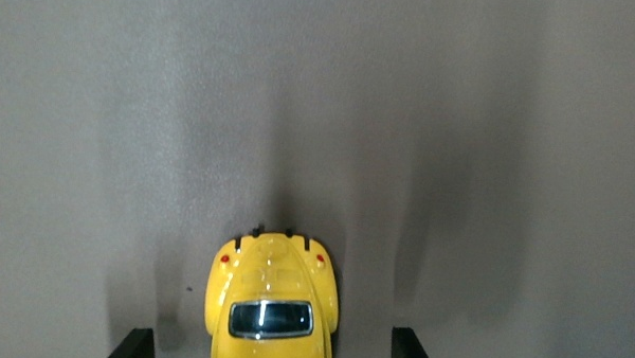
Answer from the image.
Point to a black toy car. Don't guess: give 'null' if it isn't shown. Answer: null
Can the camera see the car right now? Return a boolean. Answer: True
